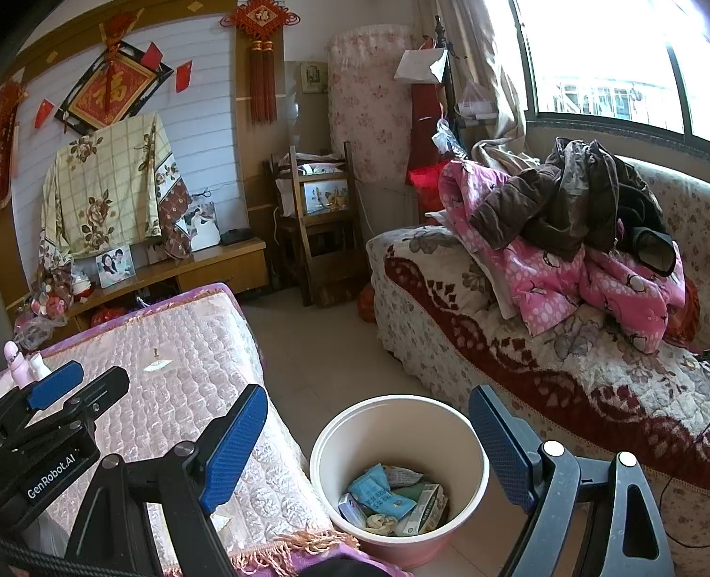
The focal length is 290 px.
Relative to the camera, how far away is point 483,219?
24.81 inches

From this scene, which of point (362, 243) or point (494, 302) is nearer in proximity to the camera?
point (494, 302)

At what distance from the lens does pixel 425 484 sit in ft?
1.552

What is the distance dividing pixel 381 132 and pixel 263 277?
113.0 centimetres

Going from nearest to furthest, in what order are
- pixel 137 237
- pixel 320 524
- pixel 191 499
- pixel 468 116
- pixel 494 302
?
pixel 191 499 < pixel 320 524 < pixel 494 302 < pixel 468 116 < pixel 137 237

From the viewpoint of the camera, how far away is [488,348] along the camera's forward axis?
590mm

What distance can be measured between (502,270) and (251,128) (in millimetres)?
1781

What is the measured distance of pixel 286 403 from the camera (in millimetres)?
990

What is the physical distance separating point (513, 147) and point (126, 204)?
215.1 centimetres

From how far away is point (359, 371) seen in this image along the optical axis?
3.717 feet

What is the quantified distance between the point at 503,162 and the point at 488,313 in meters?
0.825

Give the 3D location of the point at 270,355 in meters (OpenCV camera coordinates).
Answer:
(-0.394, 0.307, 1.277)

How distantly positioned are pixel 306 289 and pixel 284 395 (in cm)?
75.5

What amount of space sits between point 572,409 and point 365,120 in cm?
174.3

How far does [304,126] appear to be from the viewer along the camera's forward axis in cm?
181.9

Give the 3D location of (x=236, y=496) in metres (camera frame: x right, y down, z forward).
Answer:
(-0.133, 0.224, 0.237)

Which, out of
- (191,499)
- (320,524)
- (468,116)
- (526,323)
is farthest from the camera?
(468,116)

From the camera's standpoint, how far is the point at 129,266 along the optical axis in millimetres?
1367

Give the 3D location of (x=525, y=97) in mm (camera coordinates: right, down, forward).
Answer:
(958, -1125, 1182)

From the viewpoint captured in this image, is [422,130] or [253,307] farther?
[253,307]

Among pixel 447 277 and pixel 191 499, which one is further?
pixel 447 277

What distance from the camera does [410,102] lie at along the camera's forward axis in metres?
1.430

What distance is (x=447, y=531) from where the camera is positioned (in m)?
0.249
